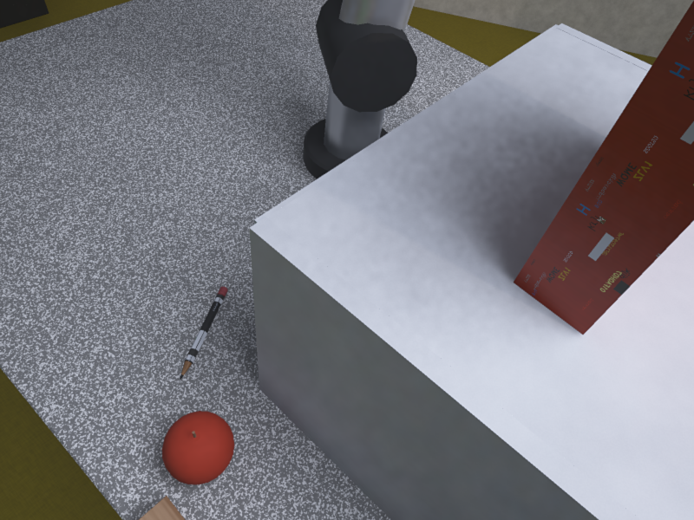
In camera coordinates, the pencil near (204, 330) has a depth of 0.563m.
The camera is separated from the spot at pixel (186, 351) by 0.555m.
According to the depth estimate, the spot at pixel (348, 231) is 0.342m from the camera.
